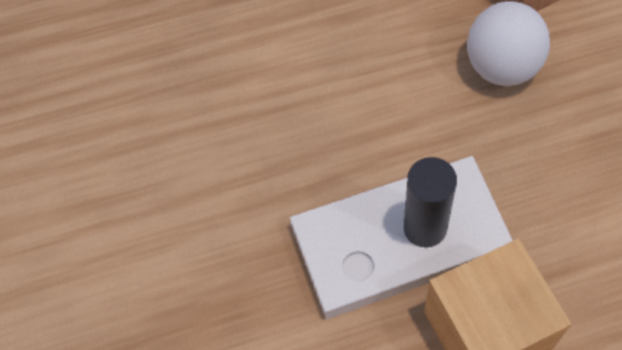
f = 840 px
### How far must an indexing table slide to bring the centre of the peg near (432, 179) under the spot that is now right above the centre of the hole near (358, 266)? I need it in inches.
1.5

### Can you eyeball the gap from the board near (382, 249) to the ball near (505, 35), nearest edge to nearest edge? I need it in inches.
1.7

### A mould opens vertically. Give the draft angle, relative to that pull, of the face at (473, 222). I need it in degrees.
90

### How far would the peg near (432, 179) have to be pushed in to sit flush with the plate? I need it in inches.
2.0

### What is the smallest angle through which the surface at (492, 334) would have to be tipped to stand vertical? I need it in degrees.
90

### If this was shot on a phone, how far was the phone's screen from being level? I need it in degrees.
27

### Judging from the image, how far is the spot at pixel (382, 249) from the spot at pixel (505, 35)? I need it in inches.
4.9

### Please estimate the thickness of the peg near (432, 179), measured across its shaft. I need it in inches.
0.9

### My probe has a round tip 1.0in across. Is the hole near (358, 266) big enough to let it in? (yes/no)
No

